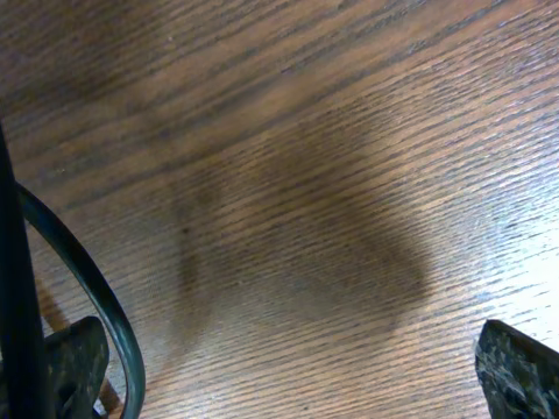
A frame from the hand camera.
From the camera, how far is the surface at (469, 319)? 0.112 m
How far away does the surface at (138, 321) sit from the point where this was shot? 0.135 m
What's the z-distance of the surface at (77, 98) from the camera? 0.121 m
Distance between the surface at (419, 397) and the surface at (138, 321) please 0.099 m
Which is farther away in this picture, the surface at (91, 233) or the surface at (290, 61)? the surface at (91, 233)
